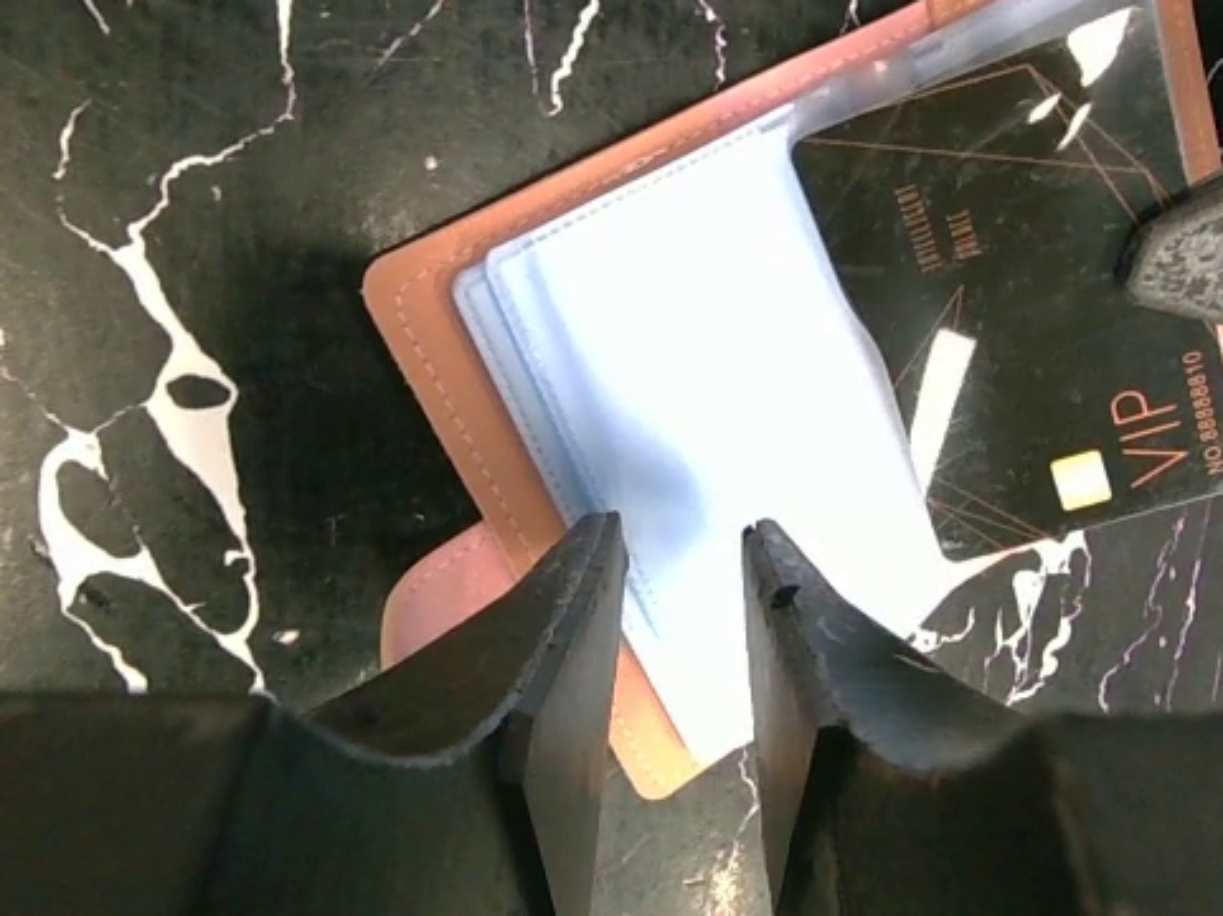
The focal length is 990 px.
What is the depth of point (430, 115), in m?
0.136
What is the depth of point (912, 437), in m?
0.170
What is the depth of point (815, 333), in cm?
16.0
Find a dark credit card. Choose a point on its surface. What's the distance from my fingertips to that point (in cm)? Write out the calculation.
Where the fingertips would meet: at (678, 541), depth ≈ 14.9 cm
Dark credit card: at (978, 206), depth ≈ 15.8 cm
Forward = object depth - fingertip depth = 15.8 - 14.9 = 0.9 cm
Right of the fingertips ≈ 4.8 cm
Down from the fingertips ≈ -5.2 cm
Straight-line distance = √(forward² + right² + down²) = √(0.9² + 4.8² + (-5.2)²) = 7.1 cm
